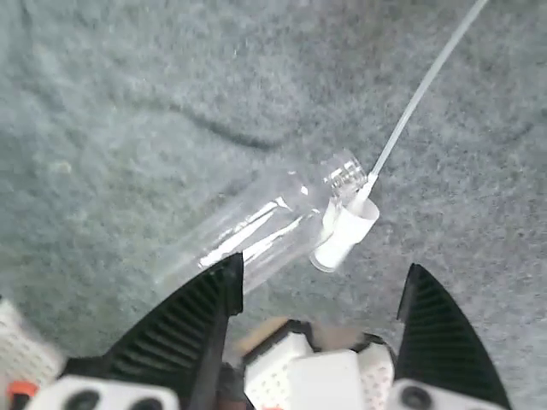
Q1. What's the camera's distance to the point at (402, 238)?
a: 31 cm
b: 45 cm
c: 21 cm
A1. c

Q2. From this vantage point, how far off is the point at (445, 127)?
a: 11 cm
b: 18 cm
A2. b

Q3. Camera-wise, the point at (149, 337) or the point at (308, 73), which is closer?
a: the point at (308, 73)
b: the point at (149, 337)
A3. b

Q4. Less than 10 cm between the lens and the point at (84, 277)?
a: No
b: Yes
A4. a

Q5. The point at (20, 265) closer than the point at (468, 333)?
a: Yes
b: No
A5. b

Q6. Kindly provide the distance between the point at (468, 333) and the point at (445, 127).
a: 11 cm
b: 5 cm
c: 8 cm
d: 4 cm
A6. a

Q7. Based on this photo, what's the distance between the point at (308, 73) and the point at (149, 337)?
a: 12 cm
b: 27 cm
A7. a

